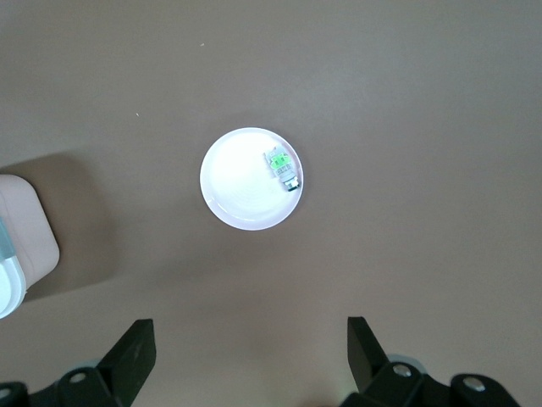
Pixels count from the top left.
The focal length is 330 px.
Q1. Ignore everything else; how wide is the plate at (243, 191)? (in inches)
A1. 7.2 inches

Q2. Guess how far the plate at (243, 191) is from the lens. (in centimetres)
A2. 60.4 centimetres

